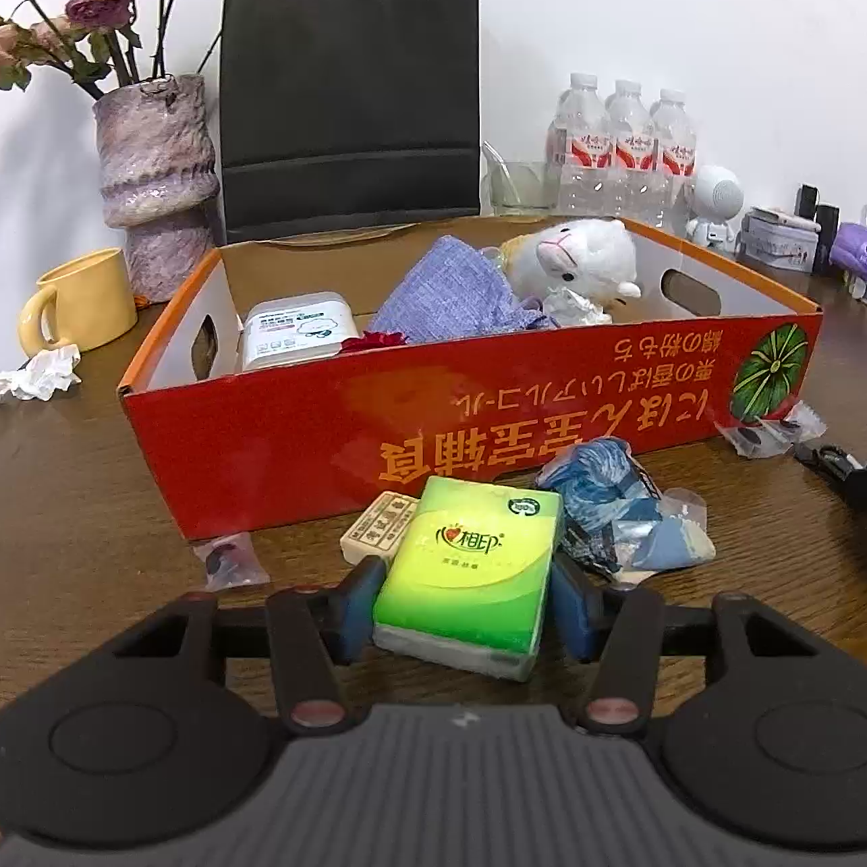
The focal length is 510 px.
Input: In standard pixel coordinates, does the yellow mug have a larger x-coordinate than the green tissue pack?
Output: no
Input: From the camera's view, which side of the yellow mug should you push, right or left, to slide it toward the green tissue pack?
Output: left
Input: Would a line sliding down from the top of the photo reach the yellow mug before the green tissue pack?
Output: yes
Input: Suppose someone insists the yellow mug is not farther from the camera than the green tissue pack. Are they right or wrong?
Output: wrong
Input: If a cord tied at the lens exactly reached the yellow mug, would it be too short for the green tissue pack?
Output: no
